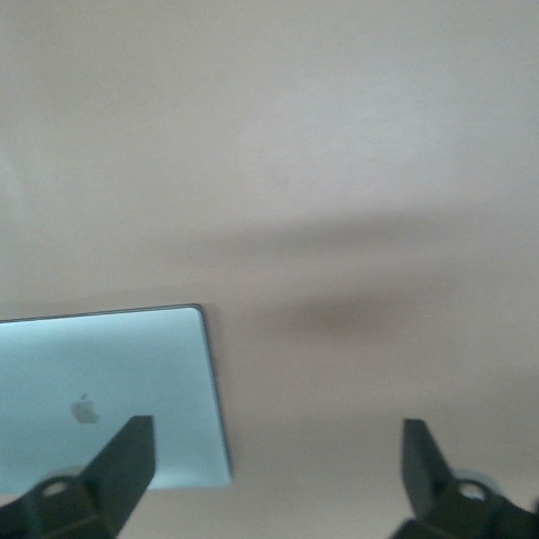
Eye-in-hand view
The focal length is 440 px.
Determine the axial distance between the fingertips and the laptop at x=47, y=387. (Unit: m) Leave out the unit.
0.306

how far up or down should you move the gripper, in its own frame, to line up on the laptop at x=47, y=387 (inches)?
4.1 down

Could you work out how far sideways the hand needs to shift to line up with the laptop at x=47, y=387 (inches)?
11.0 to the left

